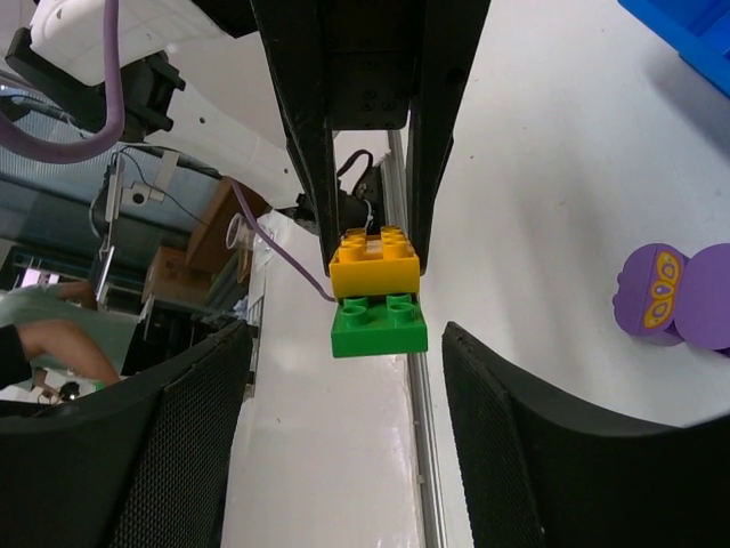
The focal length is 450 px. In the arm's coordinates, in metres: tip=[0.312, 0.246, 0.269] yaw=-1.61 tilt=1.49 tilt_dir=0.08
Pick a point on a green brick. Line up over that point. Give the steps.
Green brick: pixel (380, 329)
Spot straight below the gripper: (346, 330)
Gap right in the image ≈ 0.009 m
Gap up in the image ≈ -0.001 m
Image right, in the arm's axes = (cos(yaw), sin(yaw)) = (cos(-1.61), sin(-1.61)) = (-0.039, -0.999)
Image up, in the arm's axes = (-sin(yaw), cos(yaw)) = (0.999, -0.039)
Move = gap right × image right + gap up × image up = 0.009 × (-0.039, -0.999) + (-0.001) × (0.999, -0.039) = (-0.001, -0.009) m
New position = tip + move = (0.312, 0.246) + (-0.001, -0.009) = (0.311, 0.237) m
Length of the move = √((-0.001)² + (-0.009)²) = 0.009 m
Lined up before moving (within 0.02 m)? 0.009 < 0.02, so yes
